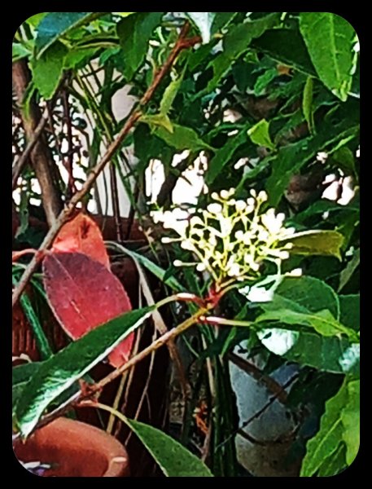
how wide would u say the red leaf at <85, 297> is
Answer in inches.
The red leaf at <85, 297>: about 1.7 inches.
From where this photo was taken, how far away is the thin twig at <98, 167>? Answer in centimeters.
The thin twig at <98, 167> sits about 68.7 centimeters away.
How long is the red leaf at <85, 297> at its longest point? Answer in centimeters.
Probably 7.6 centimeters.
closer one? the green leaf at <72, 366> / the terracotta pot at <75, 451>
Pretty sure it's the green leaf.
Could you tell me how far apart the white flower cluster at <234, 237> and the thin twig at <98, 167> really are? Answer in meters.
The distance is about 0.094 meters.
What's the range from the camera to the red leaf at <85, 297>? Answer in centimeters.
That's 69.5 centimeters.
